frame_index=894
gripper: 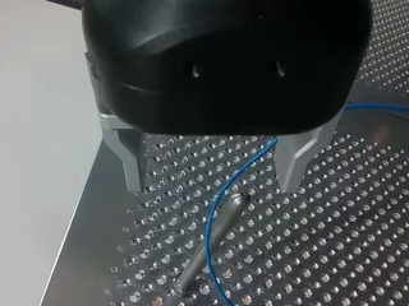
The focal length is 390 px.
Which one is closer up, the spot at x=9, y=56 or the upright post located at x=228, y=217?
The closer one is the upright post located at x=228, y=217.

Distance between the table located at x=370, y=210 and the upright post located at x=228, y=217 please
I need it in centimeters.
It comes to 28.8 cm.

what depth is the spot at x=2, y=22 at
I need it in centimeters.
Depth: 52.9 cm.

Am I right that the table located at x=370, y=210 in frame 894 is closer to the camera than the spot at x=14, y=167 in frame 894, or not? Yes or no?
No

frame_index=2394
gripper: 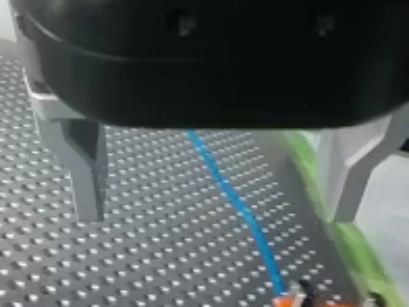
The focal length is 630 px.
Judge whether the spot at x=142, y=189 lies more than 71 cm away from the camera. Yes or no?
No

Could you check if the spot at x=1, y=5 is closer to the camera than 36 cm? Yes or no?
No

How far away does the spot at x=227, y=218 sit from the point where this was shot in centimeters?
Looks like 55.9 cm.

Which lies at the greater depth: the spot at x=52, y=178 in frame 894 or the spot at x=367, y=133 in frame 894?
It's the spot at x=367, y=133 in frame 894.

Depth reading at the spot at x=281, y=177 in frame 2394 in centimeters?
About 68.2 cm from the camera.

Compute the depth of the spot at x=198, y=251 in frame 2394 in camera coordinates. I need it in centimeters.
Somewhere near 49.5 cm.

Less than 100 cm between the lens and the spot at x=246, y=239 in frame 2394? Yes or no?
Yes

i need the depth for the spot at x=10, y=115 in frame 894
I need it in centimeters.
I'd say 42.6 cm.

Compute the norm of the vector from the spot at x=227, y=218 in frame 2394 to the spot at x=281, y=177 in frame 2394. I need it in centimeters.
Estimated: 14.1 cm.

